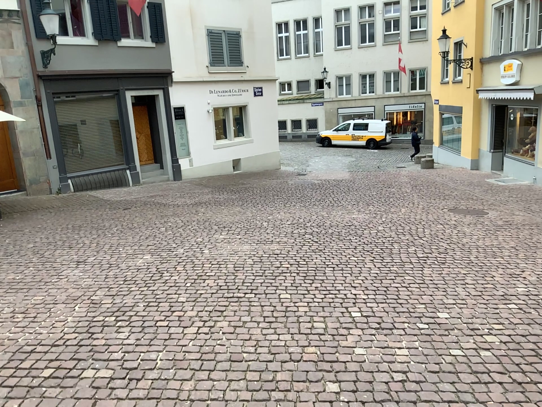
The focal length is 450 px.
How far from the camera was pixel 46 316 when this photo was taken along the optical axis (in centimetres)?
379

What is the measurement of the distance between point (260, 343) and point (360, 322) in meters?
0.90

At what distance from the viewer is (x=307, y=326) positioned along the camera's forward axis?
3592mm

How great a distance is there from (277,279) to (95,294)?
6.03ft

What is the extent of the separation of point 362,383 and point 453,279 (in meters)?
2.52

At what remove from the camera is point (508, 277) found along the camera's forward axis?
4.85 meters

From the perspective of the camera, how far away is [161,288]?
4543mm

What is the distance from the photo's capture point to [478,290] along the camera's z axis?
447 centimetres

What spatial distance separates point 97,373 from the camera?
113 inches

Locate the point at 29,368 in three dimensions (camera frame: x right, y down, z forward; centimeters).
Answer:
(-152, 106, 290)

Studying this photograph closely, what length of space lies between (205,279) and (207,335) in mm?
1420

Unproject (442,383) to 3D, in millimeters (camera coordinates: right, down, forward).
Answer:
(1081, 1103, 2768)

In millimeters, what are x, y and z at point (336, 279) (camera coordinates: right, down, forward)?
(759, 822, 4875)

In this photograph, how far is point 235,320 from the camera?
372cm

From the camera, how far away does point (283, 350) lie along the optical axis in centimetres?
320

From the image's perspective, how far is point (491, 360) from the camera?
305 cm
